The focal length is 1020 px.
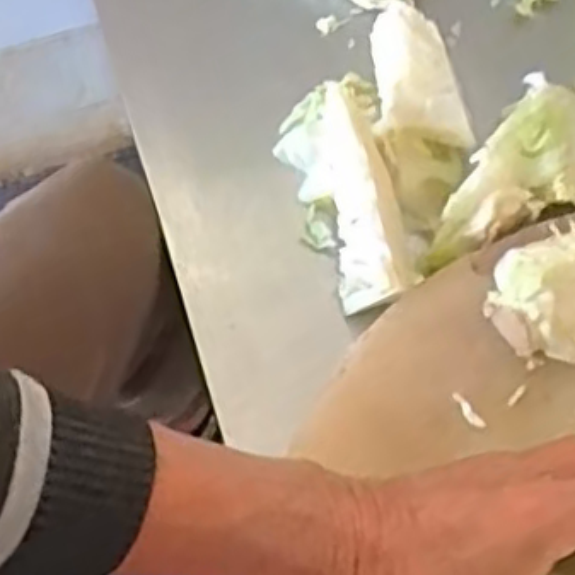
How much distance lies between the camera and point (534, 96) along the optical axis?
53.1 centimetres

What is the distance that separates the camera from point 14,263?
1.644ft

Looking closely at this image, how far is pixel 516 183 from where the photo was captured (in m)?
0.518

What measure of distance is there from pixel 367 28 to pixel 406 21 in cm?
4.0

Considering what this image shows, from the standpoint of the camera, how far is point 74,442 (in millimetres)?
322

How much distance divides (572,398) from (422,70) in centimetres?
18.4

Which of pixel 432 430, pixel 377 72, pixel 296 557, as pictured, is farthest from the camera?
pixel 377 72

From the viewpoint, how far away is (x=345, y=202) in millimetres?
527

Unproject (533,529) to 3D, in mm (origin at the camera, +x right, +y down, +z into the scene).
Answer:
(84, 83, 360)

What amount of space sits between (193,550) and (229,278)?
0.225m

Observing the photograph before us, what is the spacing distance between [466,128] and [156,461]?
0.284m

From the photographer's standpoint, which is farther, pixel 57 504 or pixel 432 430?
pixel 432 430

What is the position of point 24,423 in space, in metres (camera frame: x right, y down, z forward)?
(-0.081, 0.042, 0.312)

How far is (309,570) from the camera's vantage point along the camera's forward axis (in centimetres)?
35.8

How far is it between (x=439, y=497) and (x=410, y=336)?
5.40 inches

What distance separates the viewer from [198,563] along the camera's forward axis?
1.138 feet

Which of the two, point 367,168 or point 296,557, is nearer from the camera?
point 296,557

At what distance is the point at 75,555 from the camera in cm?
33.0

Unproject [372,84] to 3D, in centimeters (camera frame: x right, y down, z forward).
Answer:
(4.8, -11.5, 57.3)

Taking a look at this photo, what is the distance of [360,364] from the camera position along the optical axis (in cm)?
49.6

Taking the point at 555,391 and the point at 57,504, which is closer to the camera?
the point at 57,504

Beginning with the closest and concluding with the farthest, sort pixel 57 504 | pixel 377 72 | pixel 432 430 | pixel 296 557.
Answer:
pixel 57 504 → pixel 296 557 → pixel 432 430 → pixel 377 72

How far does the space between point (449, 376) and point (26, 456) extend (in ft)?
0.796
